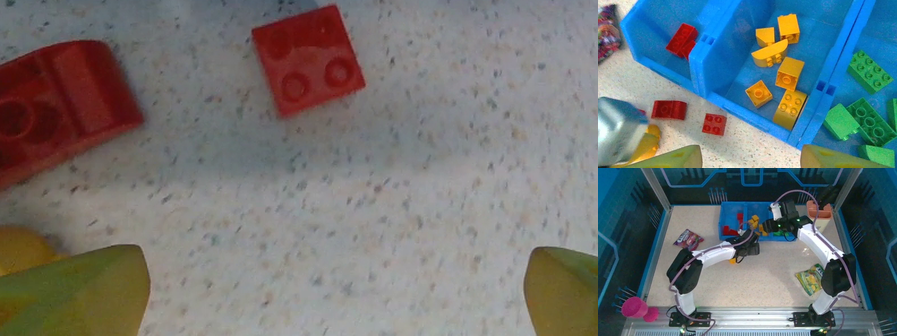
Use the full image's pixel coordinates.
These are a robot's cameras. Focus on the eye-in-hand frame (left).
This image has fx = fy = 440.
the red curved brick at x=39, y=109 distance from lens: 13.5 cm
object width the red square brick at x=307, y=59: 3.1 cm
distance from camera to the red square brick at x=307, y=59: 15.1 cm
